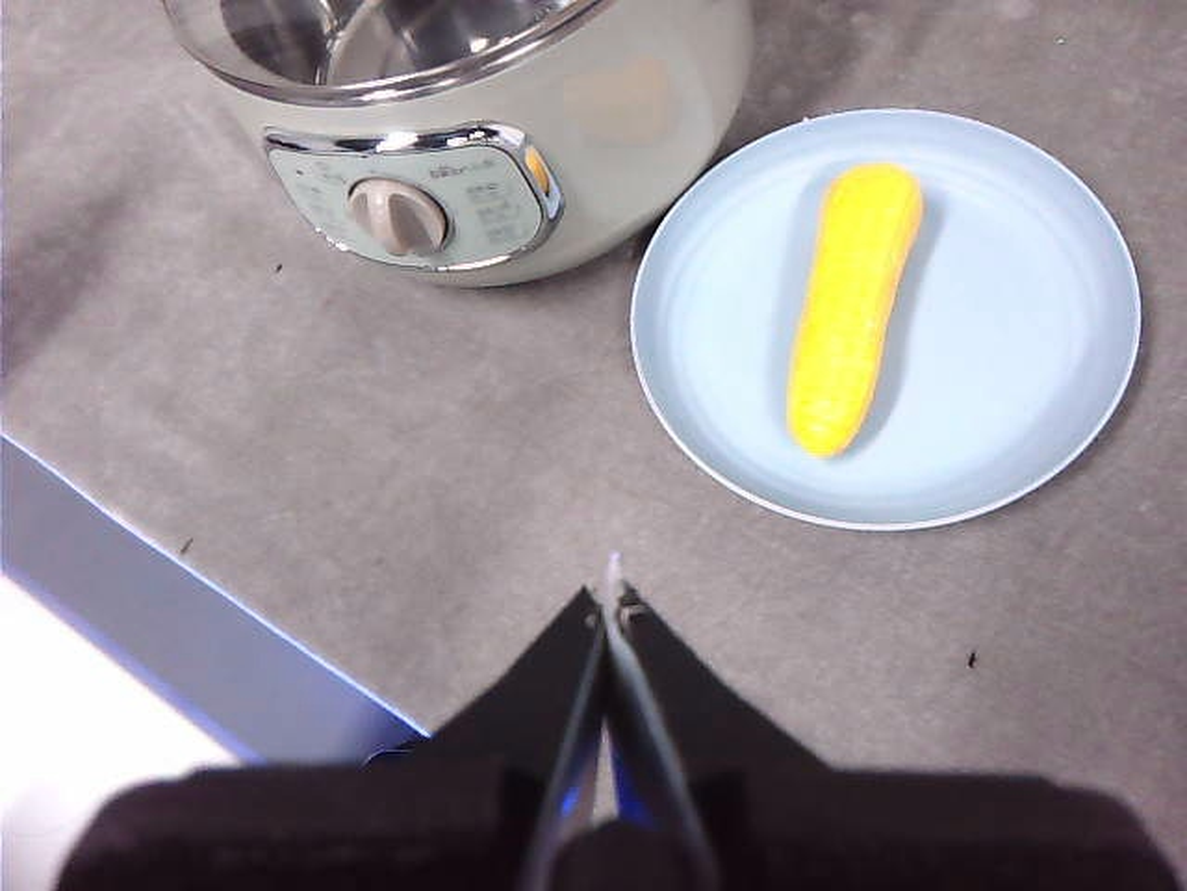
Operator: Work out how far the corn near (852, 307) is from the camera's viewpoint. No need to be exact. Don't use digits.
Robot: Three hundred thirty-three millimetres.
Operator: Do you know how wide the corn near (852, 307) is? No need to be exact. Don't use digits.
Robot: Thirty-four millimetres.
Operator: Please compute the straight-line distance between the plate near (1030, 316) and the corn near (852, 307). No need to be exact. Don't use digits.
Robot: Eighty-two millimetres.
